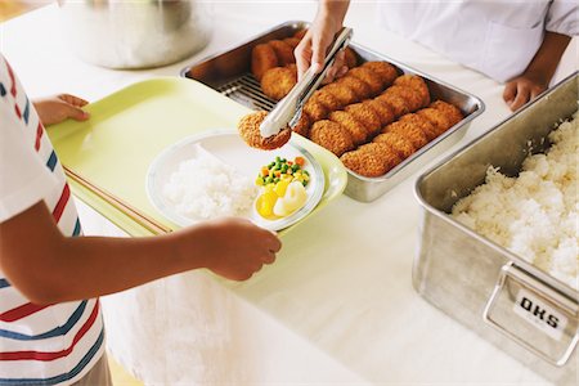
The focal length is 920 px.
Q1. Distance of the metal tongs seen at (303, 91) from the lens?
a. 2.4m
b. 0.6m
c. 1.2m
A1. c. 1.2m

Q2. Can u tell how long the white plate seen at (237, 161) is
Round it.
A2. 0.2m

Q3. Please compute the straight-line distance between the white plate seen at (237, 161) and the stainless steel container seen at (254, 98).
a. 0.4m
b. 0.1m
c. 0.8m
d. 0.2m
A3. d. 0.2m

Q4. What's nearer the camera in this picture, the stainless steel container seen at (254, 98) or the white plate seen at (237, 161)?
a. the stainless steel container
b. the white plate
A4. b. the white plate

